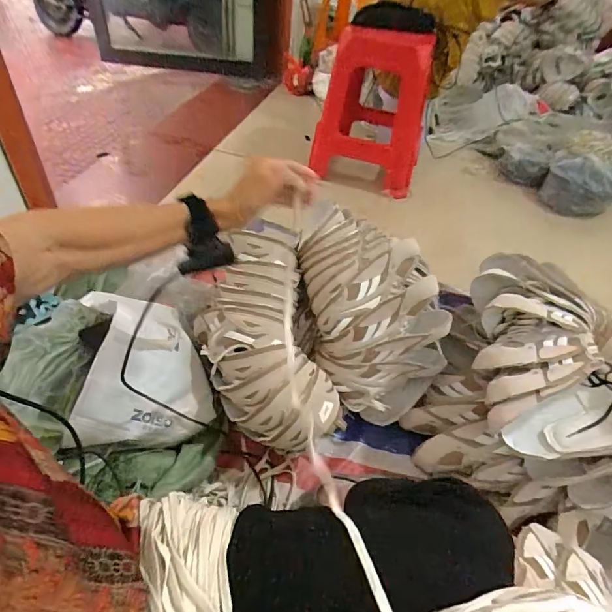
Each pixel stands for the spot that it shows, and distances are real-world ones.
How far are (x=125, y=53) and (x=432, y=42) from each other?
147.8 cm

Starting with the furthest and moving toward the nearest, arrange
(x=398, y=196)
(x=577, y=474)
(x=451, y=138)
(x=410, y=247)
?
(x=451, y=138), (x=398, y=196), (x=410, y=247), (x=577, y=474)

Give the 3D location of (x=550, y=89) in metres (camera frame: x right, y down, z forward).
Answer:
(1.318, -1.167, 2.241)

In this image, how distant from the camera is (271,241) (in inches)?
32.37

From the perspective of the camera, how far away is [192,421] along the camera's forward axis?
72.3 cm

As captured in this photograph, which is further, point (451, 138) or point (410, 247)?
point (451, 138)

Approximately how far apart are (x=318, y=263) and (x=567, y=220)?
139.9 centimetres

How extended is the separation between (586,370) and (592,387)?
6.8 cm

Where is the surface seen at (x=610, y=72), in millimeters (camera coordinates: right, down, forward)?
(1495, -1149, 2046)

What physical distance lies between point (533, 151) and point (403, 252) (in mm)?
1256

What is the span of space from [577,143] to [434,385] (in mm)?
1263

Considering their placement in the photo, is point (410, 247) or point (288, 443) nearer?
point (288, 443)

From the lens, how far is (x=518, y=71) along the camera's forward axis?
2.389m

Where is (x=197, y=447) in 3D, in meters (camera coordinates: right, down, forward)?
(-0.194, 0.252, 0.743)

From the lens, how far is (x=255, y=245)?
0.810 m

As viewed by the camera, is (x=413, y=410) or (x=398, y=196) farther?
(x=398, y=196)

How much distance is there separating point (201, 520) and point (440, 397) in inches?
21.51

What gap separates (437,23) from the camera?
126.2 centimetres

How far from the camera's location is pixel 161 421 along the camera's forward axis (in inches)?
27.12

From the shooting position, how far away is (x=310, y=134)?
1.735 metres

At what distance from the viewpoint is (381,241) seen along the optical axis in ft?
2.765

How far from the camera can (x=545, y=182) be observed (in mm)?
1626

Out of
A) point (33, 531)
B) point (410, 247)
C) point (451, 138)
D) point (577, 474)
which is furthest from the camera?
point (451, 138)
